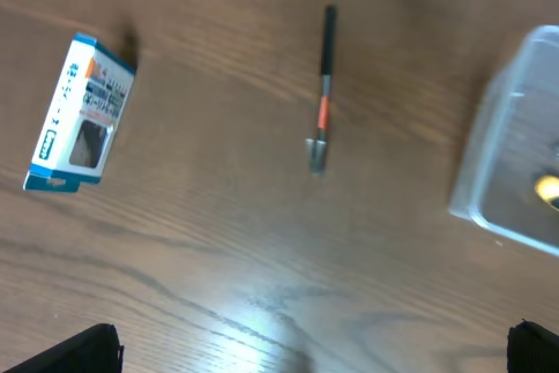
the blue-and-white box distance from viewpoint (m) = 0.35
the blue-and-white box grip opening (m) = 0.07
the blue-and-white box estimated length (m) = 0.15
